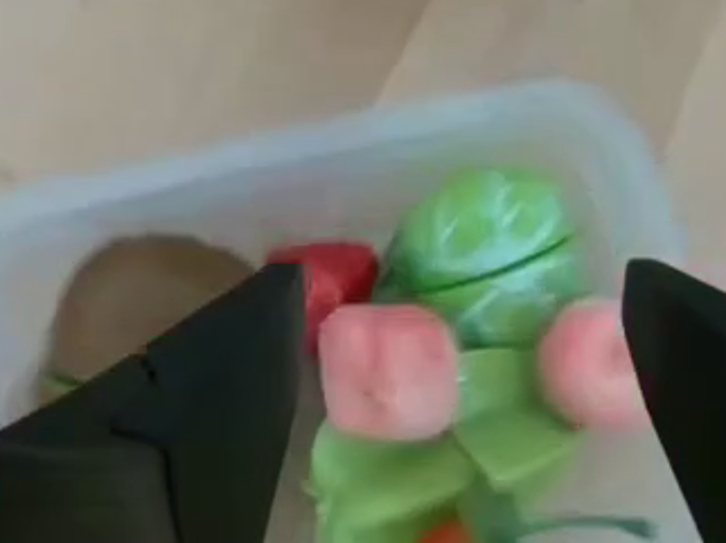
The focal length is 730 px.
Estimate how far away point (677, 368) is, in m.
0.089
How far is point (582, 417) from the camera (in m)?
0.172
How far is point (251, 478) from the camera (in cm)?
8.0
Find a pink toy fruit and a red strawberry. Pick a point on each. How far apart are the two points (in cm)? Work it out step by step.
Pink toy fruit: at (386, 343), depth ≈ 16.0 cm
Red strawberry: at (341, 264), depth ≈ 17.6 cm
Difference in the image plane ≈ 1.9 cm
Depth difference = 17.6 - 16.0 = 1.6 cm
Distance = sqrt(difference in the image plane^2 + depth difference^2) = sqrt(1.9^2 + 1.6^2) = 2.5 cm
